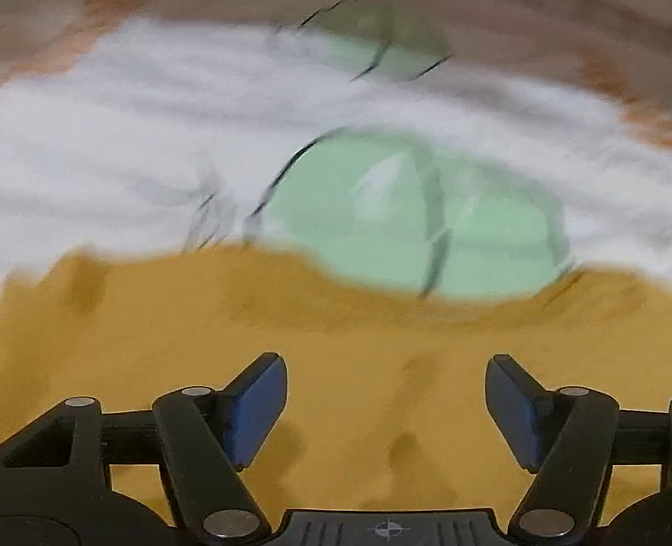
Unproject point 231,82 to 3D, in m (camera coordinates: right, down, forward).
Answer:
(-0.117, -0.206, 0.549)

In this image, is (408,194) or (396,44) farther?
(396,44)

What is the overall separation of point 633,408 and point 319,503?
177 millimetres

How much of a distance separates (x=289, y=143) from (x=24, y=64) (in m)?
0.388

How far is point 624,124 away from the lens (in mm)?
629

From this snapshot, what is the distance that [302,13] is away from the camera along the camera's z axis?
0.732 m

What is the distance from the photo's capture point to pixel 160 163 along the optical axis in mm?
387

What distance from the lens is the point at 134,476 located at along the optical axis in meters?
0.189

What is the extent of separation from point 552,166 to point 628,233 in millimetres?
115

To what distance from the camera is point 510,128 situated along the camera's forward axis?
0.517 metres

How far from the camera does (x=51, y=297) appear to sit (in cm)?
25.1

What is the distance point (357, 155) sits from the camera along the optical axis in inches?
16.13

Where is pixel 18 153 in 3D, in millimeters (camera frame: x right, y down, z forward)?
(-256, -90, 363)

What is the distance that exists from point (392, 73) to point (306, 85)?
13.7cm

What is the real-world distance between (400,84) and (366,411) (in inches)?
17.63

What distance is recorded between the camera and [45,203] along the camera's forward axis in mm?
334

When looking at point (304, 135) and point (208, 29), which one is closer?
point (304, 135)

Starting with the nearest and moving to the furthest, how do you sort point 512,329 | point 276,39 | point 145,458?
point 145,458 → point 512,329 → point 276,39

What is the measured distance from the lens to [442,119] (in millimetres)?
518

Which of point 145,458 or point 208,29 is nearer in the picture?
point 145,458

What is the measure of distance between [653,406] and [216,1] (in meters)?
0.779

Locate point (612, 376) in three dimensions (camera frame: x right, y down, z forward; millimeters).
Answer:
(156, 61, 271)

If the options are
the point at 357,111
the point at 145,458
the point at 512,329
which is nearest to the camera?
the point at 145,458
